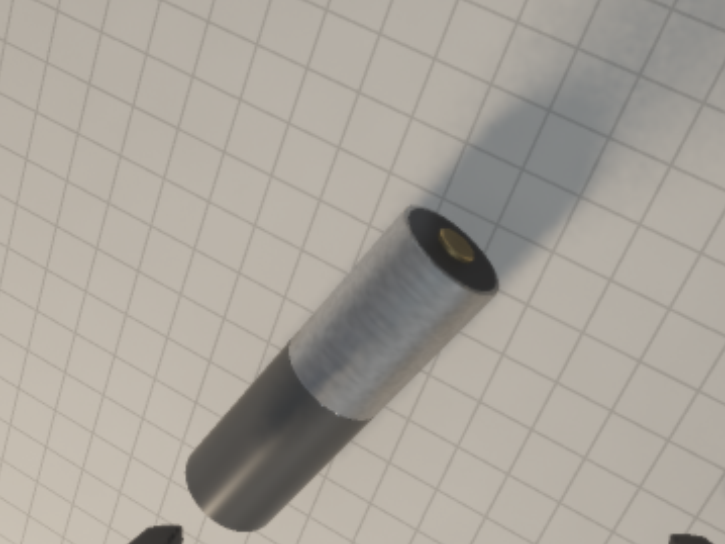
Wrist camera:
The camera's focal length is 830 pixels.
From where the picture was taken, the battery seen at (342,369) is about 13.9 cm away.
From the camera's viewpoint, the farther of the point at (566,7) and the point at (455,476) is the point at (455,476).
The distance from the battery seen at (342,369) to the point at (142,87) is 7.0 cm.
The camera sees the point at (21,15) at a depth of 17.0 cm.
